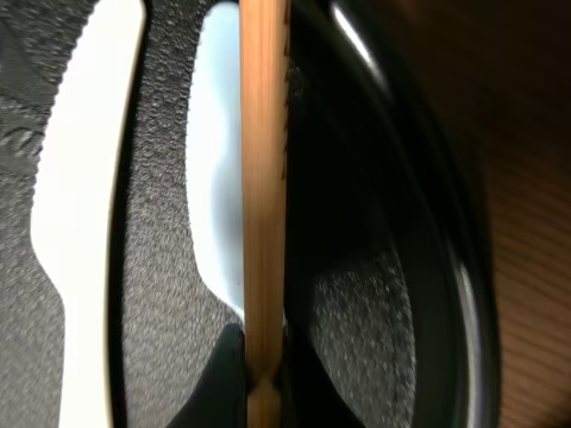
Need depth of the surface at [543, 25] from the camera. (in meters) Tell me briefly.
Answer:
The depth is 0.097 m.
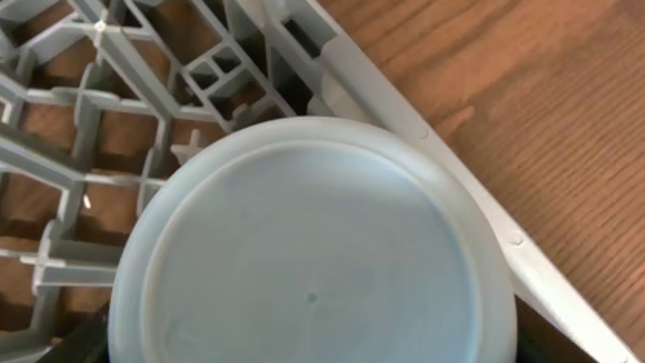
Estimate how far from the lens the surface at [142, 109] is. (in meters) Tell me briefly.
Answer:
About 0.239 m.
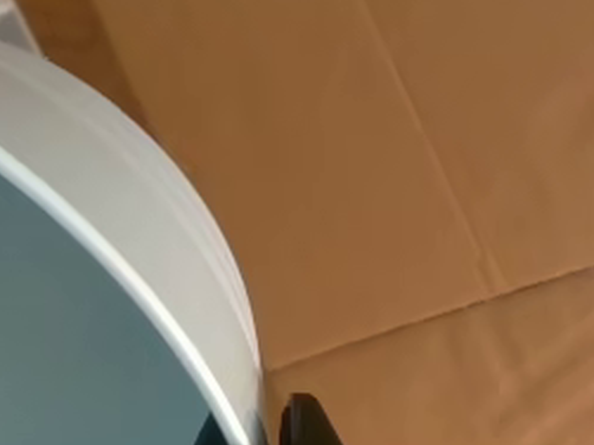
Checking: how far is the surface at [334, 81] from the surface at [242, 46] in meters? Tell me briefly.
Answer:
Looks like 0.065 m.
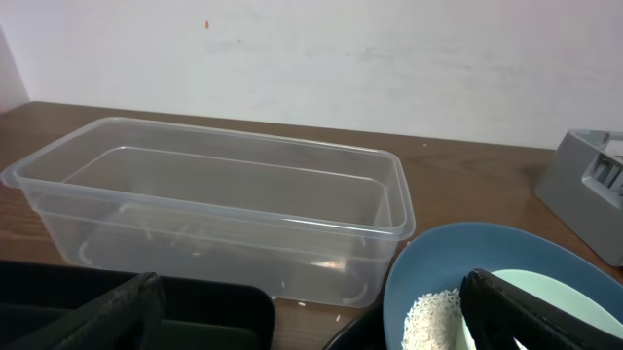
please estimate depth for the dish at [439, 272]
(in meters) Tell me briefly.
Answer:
I'd estimate 0.270 m.
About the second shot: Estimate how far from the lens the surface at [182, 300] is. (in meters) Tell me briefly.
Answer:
Maybe 0.077 m.
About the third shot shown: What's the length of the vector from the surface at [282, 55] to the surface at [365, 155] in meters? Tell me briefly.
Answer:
roughly 0.081 m
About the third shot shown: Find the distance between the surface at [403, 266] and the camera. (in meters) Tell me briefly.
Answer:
Somewhere near 0.491 m.
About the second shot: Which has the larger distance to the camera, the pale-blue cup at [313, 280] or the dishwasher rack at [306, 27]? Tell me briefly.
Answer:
The dishwasher rack is farther.
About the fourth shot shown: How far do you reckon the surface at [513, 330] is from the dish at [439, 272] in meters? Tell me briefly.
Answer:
Around 0.212 m, point to point.
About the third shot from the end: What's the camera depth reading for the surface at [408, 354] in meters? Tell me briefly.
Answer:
About 0.077 m.
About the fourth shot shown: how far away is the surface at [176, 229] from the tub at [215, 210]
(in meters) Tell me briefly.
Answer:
They're about 0.044 m apart.
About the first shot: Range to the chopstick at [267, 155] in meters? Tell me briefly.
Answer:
The chopstick at [267, 155] sits about 0.070 m away.
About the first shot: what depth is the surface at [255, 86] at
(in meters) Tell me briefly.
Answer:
0.068 m.
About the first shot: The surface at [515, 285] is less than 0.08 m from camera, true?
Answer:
No
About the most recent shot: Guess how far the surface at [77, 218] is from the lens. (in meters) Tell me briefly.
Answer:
About 0.248 m.
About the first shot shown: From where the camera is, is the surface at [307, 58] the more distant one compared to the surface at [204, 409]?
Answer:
Yes
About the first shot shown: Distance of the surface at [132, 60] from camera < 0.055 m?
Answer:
No
